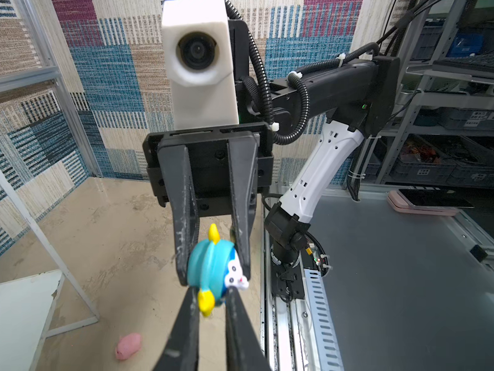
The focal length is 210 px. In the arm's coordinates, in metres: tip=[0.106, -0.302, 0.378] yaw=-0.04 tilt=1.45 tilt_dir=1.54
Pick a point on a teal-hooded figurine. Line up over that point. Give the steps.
Teal-hooded figurine: pixel (210, 266)
Going straight down, the gripper lands: below the image
Error right in the image ≈ -0.001 m
Error up in the image ≈ 0.005 m
Image right, in the arm's axes = (cos(yaw), sin(yaw)) = (cos(-0.04), sin(-0.04)) = (0.999, -0.040)
Image up, in the arm's axes = (-sin(yaw), cos(yaw)) = (0.040, 0.999)
Move = error right × image right + error up × image up = -0.001 × (0.999, -0.040) + 0.005 × (0.040, 0.999) = (-0.001, 0.005) m
Target = tip + move = (0.106, -0.302) + (-0.001, 0.005) = (0.105, -0.297) m
Distance to move = √((-0.001)² + 0.005²) = 0.005 m
Already lined up (within 0.02 m)? 0.005 < 0.02, so yes
